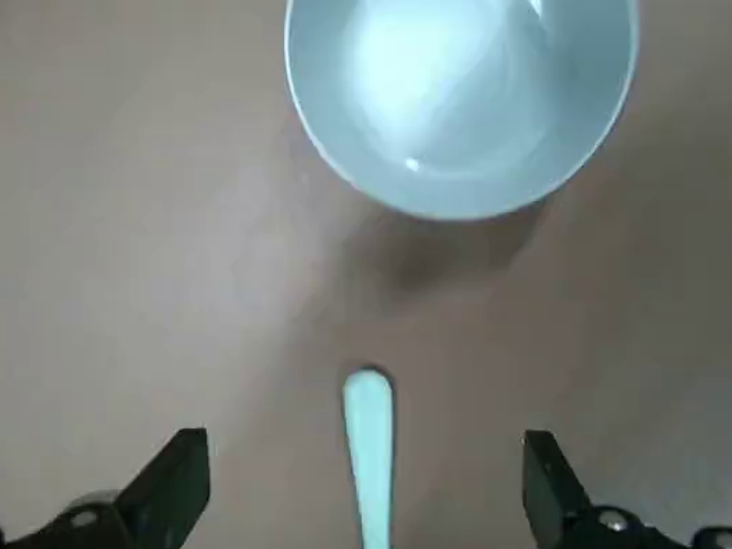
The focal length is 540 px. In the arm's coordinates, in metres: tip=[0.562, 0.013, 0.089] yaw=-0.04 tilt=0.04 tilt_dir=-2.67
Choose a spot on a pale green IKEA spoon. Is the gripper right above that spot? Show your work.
Pale green IKEA spoon: at (365, 391)
Where the gripper would land: (391, 341)
Gap right in the image ≈ -0.012 m
Gap up in the image ≈ -0.024 m
Image right, in the arm's axes = (cos(yaw), sin(yaw)) = (cos(-0.04), sin(-0.04)) = (0.999, -0.040)
Image up, in the arm's axes = (-sin(yaw), cos(yaw)) = (0.040, 0.999)
Move = gap right × image right + gap up × image up = -0.012 × (0.999, -0.040) + (-0.024) × (0.040, 0.999) = (-0.013, -0.023) m
New position = tip + move = (0.562, 0.013) + (-0.013, -0.023) = (0.549, -0.010) m
Distance to move = √((-0.013)² + (-0.023)²) = 0.026 m
Lined up (within 0.02 m)? 0.026 ≥ 0.02, so no
